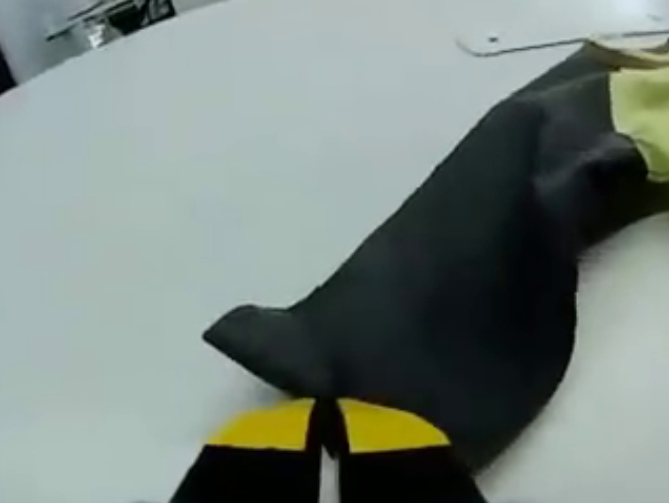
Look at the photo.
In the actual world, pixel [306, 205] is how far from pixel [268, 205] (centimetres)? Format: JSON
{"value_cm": 2.5}
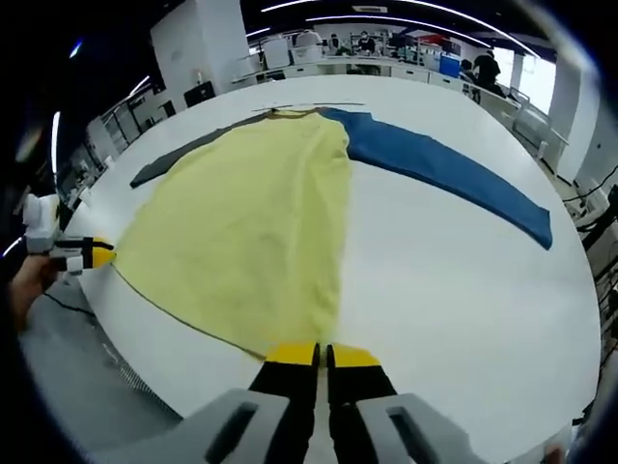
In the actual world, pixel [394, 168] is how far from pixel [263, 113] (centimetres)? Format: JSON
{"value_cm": 37.4}
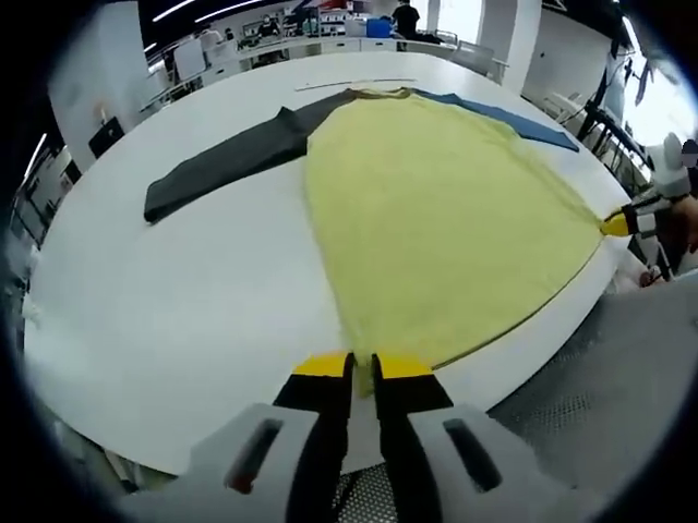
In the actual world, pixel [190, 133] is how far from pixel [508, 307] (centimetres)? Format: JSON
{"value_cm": 57.8}
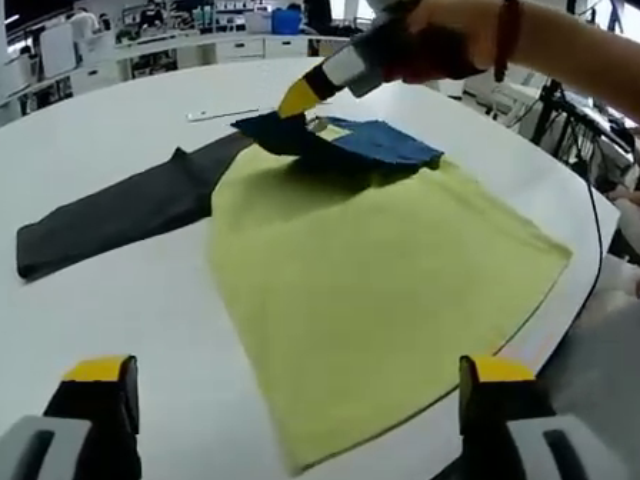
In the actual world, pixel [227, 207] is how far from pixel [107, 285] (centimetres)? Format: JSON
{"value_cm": 13.9}
